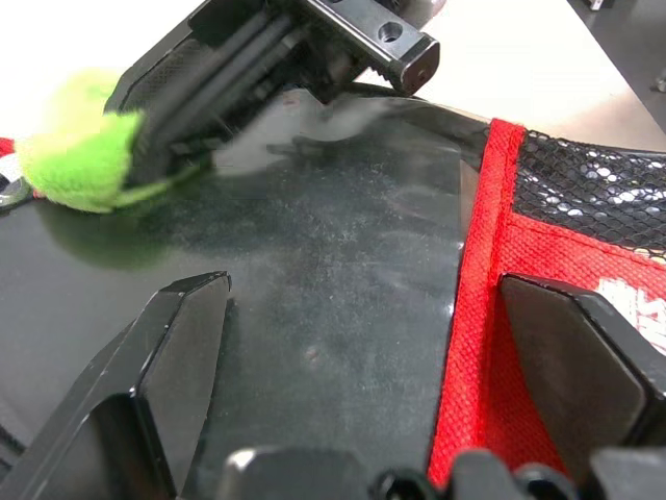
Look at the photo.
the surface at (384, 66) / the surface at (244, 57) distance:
4.4 cm.
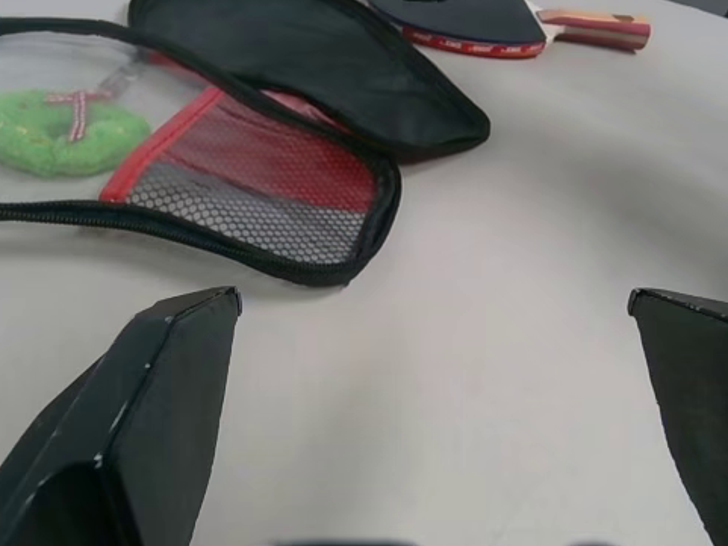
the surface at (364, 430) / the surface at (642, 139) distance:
31.3 cm.
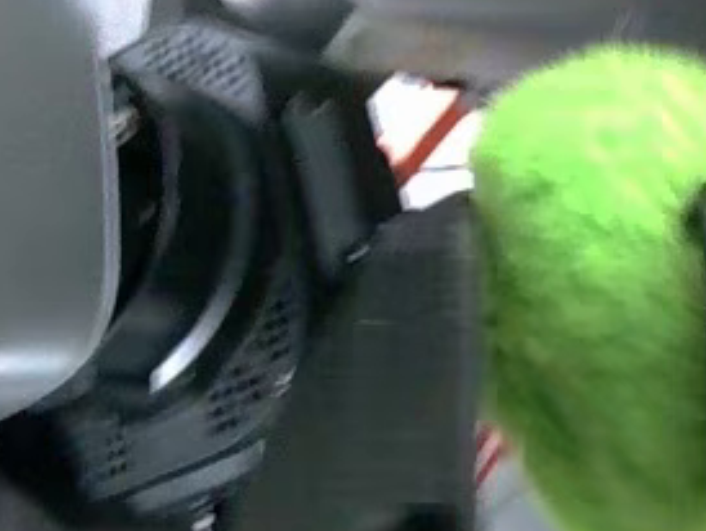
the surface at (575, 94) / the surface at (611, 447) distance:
3.3 cm.
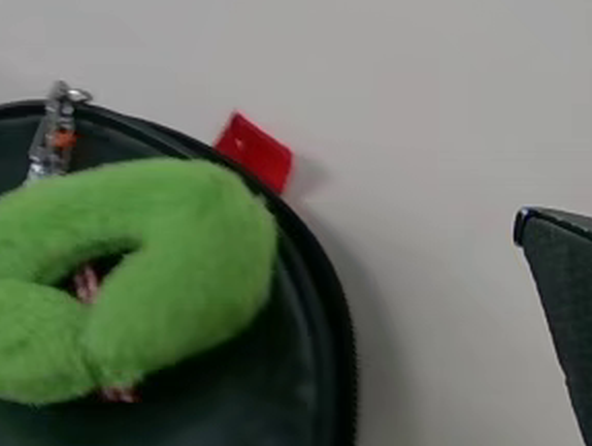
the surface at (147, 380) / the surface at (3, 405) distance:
3.5 cm.
